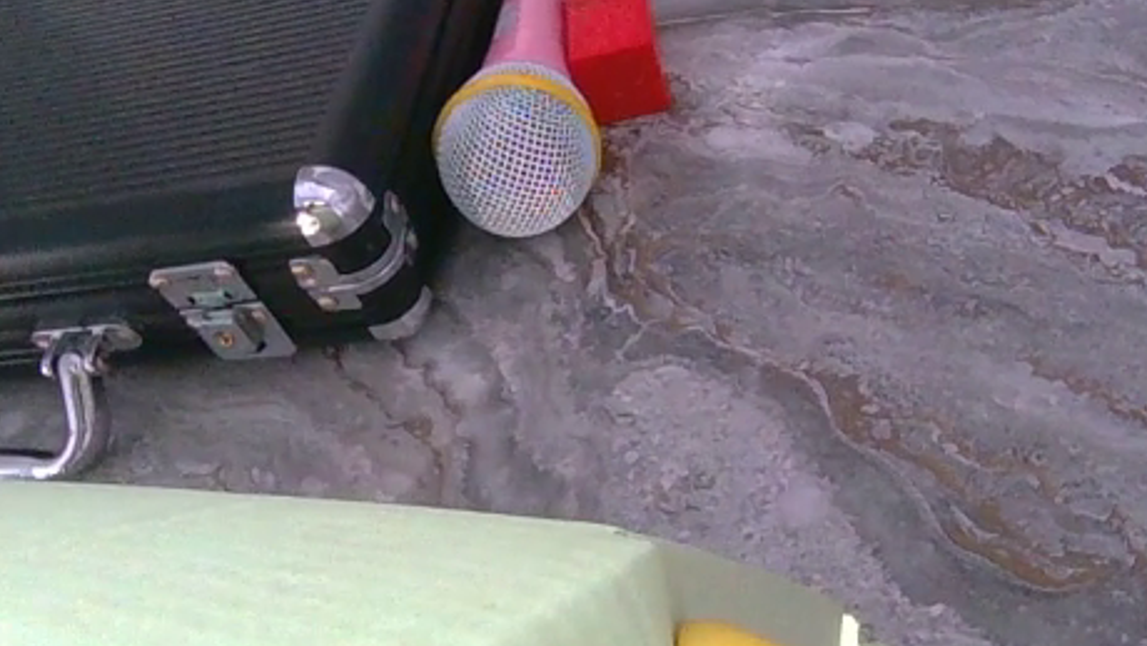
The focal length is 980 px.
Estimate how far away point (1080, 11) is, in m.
0.334
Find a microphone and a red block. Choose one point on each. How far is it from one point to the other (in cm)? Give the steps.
Microphone: at (514, 140), depth: about 28.4 cm
Red block: at (614, 38), depth: about 33.1 cm
Gap across the image: about 5.1 cm
Depth gap = 33.1 - 28.4 = 4.7 cm
Straight-line distance = sqrt(gap across the image^2 + depth gap^2) = sqrt(5.1^2 + 4.7^2) = 6.9 cm
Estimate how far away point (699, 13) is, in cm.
38.4
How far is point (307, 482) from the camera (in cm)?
27.7
